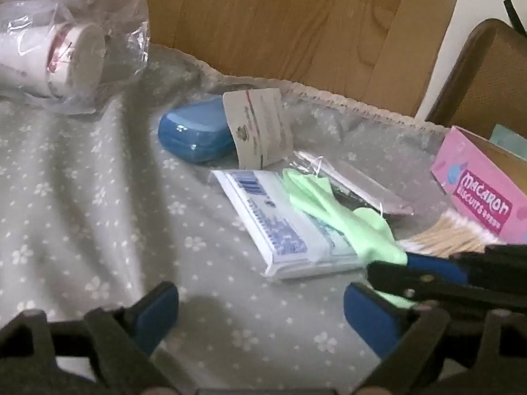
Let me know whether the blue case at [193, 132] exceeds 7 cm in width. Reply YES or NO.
NO
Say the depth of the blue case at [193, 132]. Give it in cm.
I'd say 25.8 cm.
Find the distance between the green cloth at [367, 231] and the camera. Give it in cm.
20.9 cm, roughly.
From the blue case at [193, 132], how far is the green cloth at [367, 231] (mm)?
Estimated: 140 mm.
